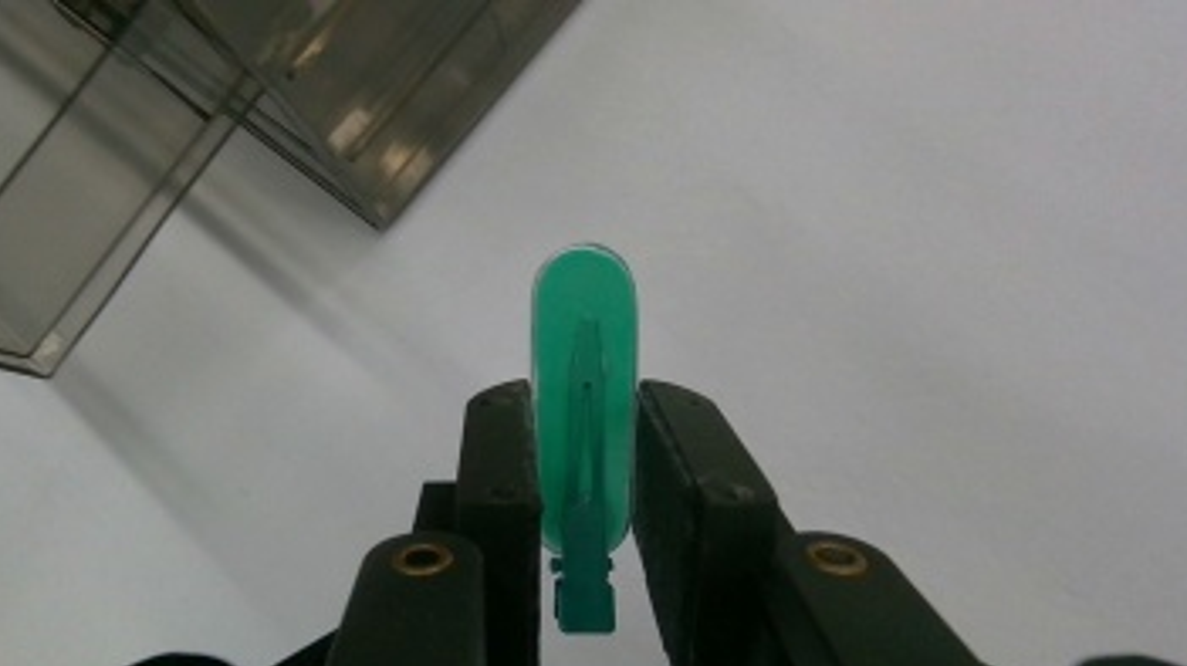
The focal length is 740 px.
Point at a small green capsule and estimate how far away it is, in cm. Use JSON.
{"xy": [586, 390], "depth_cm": 9.2}
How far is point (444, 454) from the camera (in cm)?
20.5
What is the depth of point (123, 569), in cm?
21.5
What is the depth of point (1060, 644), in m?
0.17
